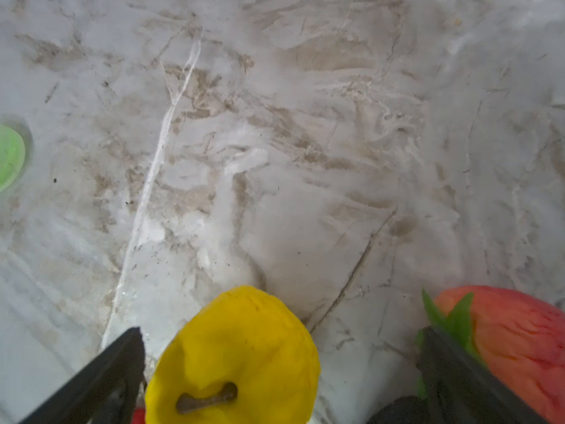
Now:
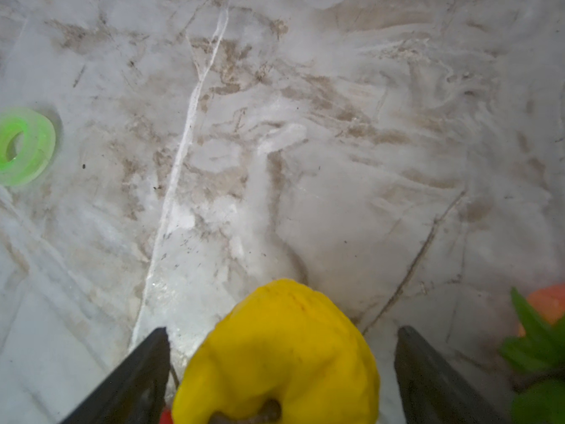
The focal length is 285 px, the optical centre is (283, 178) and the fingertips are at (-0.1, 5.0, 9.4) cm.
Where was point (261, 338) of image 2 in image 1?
[222, 333]
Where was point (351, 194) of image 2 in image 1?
[304, 212]
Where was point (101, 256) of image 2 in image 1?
[72, 267]
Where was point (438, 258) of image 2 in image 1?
[373, 266]
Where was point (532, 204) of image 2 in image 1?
[446, 222]
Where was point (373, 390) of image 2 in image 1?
[311, 370]
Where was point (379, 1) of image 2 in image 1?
[333, 46]
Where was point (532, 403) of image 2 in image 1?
[431, 377]
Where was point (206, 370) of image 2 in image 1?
[175, 361]
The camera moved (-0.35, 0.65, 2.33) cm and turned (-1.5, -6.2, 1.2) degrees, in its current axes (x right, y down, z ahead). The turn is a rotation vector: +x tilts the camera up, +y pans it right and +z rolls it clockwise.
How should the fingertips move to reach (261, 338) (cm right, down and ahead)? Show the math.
Match in image 1: (222, 333)
Lens distortion: small, but non-square pixels can throw off triangulation
Depth ~ 8.8 cm
Right of the camera ~ -0.7 cm
Down from the camera ~ 4.6 cm
Offset = (right, down, depth) - fingertips = (-0.7, 4.6, 8.8) - (-0.1, 5.0, 9.4) = (-0.6, -0.4, -0.6) cm
Between the fingers? yes
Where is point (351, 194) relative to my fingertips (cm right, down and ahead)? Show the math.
Match in image 1: (304, 212)
Lens distortion: small
Without the rotation = (304, 212) rotated by (1.5, 6.2, -1.2) degrees = (336, 204)
Disparity in x = 336 - 351 = -15 px
Pixels from centre = 336 - 283 = 53 px
Depth = (focal length * move right - pixels from centre * move ahead) / disparity = (285 * (-0.35) - 53 * 2.33) / (-15) = (-99.75 - 123.49) / (-15) = -223.24 / (-15) = 14.9 cm
Right of the camera = (x - centre x) * depth / focal length = (351 - 283) * 14.9 / 285 = 3.6 cm
Down from the camera = (y - centre y) * depth / focal length = (194 - 178) * 14.9 / 285 = 0.8 cm
Offset = (right, down, depth) - fingertips = (3.6, 0.8, 14.9) - (-0.1, 5.0, 9.4) = (3.7, -4.2, 5.5) cm
Between the fingers? no
